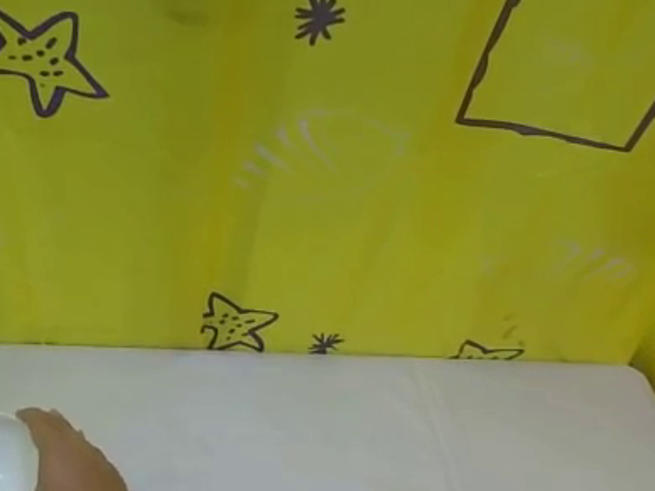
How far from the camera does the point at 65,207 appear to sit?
0.680 metres

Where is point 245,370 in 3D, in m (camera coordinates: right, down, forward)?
(-0.087, 0.147, 0.837)

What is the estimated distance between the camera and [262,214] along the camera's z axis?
724 millimetres

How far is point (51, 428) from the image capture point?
1.867 feet

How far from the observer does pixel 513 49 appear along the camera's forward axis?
0.611m

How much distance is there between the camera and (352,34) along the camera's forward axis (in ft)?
1.928

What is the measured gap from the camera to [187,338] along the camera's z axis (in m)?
0.837

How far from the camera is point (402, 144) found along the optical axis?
0.672 meters

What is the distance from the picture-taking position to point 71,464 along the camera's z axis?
1.739ft

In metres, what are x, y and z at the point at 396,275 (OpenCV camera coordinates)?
(0.065, 0.033, 0.801)

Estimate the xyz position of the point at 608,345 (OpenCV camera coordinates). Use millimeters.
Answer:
(297, 121, 905)

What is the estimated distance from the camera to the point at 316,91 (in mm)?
626
